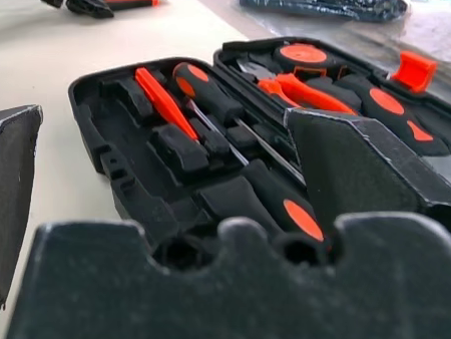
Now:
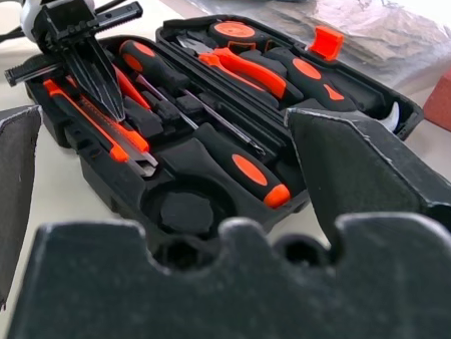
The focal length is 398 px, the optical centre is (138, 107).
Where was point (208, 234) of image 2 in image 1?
hidden
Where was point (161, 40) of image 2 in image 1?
[219, 64]
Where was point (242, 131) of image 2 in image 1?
[300, 171]
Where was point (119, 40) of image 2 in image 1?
[173, 62]
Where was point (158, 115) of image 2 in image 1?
[205, 147]
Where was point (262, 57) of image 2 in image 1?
[332, 86]
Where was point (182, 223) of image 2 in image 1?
hidden
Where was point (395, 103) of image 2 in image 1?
out of view
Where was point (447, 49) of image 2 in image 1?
out of view
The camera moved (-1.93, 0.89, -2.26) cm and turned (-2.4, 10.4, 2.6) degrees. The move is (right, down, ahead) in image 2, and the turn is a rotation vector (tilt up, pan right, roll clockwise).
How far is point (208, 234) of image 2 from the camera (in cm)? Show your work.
In image 1: hidden, so can't triangulate
Estimated depth ≈ 22.3 cm
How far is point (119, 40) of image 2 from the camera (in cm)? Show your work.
In image 1: (173, 62)
Lens distortion: small
Without the rotation = (173, 62) rotated by (2.4, -10.4, -2.6) degrees = (98, 45)
Shift in x = 98 − 119 = -21 px
Pixels from centre = 98 − 138 = -40 px
Depth = (focal length × move right − pixels from centre × move ahead) / shift = (398 × (-1.93) − (-40) × (-2.26)) / (-21) = (-768.14 − 90.4) / (-21) = -858.54 / (-21) = 40.9 cm
